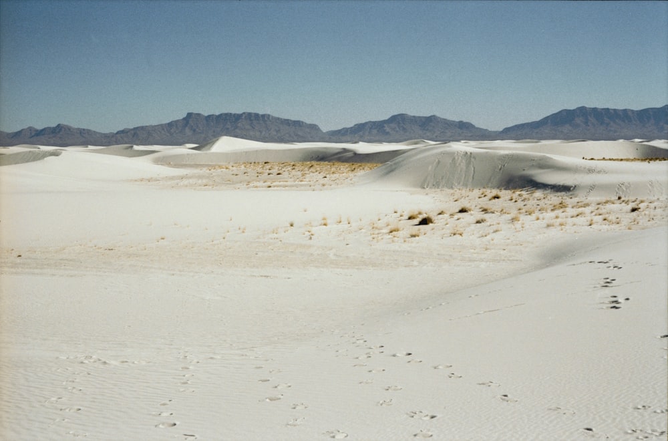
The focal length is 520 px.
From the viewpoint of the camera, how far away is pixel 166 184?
37406mm

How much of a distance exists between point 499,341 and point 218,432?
10.3ft

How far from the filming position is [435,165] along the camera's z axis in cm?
3516

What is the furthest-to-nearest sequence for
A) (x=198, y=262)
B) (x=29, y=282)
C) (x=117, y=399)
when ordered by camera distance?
(x=198, y=262)
(x=29, y=282)
(x=117, y=399)

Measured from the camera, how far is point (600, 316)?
5.77 meters

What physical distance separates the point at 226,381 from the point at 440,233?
12.0 metres

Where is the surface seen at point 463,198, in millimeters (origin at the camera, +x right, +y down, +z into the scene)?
(6426, -1079, 25984)

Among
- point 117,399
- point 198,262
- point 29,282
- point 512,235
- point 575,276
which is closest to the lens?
point 117,399

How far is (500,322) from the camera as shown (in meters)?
6.20

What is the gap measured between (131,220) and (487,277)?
12.1 m

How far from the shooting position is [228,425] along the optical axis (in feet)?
12.7

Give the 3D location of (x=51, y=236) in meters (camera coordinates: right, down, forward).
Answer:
(-8.03, 0.46, 14.84)

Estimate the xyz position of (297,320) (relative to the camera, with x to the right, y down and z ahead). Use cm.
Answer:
(-53, 147, 768)

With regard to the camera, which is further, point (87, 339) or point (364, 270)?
point (364, 270)

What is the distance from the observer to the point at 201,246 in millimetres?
13914

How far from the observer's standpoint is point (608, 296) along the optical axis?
657cm

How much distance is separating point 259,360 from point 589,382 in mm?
3222

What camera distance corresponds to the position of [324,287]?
32.2ft

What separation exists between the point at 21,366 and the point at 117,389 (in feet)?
4.86

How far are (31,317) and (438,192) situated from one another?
24677 millimetres

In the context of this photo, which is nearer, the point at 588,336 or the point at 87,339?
the point at 588,336

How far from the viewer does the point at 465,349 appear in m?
5.38
